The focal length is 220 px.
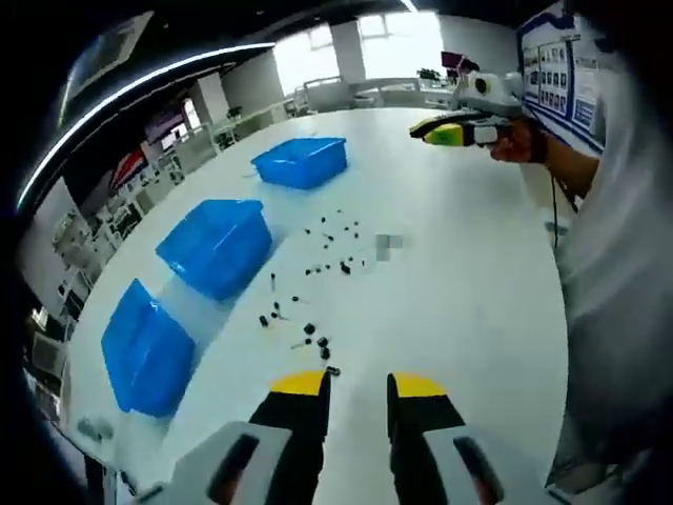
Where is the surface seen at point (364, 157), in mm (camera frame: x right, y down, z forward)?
(24, -233, 400)

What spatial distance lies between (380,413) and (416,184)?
30.0 cm

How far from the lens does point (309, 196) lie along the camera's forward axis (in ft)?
1.077

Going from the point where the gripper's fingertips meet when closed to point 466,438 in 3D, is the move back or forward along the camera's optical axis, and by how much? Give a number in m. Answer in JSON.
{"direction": "back", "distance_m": 0.073}

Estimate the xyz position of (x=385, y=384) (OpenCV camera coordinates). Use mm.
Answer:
(24, 80, 145)

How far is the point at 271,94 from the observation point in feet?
11.941

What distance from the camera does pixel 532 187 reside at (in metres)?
0.272

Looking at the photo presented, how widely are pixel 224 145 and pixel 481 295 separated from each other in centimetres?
466.4

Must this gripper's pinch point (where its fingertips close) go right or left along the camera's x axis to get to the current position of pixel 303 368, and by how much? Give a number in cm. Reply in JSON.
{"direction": "left", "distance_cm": 3.6}

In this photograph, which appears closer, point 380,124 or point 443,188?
point 443,188

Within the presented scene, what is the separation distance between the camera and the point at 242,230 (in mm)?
219

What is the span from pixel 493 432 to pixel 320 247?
9.62 inches

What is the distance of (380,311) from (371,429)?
96mm

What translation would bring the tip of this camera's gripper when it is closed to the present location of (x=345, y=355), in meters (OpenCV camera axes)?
(-0.003, 0.013, 0.040)

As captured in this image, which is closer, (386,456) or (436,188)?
(386,456)

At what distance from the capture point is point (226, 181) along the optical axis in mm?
490

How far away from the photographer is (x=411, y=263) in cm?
21.1

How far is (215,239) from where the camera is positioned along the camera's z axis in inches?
11.93

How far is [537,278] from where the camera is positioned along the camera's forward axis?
0.171 m

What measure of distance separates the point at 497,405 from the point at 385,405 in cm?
8.6

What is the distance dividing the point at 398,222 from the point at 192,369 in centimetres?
28.4

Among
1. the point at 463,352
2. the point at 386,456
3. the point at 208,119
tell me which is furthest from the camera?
the point at 208,119

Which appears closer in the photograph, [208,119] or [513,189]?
[513,189]

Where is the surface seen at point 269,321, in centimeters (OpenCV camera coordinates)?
(-7.8, 4.5, 19.5)

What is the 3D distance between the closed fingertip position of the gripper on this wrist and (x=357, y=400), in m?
0.044

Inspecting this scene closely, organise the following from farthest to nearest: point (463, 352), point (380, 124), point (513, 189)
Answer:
point (380, 124)
point (513, 189)
point (463, 352)

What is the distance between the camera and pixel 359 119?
0.675 meters
